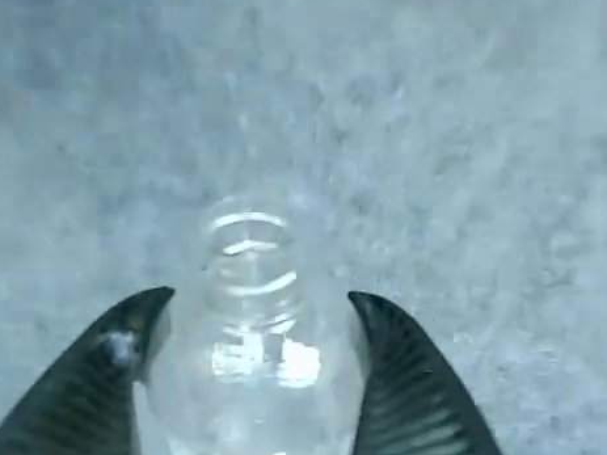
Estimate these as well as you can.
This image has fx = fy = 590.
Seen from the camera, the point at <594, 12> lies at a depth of 18 centimetres.
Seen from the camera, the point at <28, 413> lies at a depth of 8 centimetres.
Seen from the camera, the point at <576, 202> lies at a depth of 20 centimetres.
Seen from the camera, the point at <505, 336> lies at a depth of 22 centimetres.
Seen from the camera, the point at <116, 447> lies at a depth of 8 centimetres.
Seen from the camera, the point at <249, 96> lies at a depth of 18 centimetres.
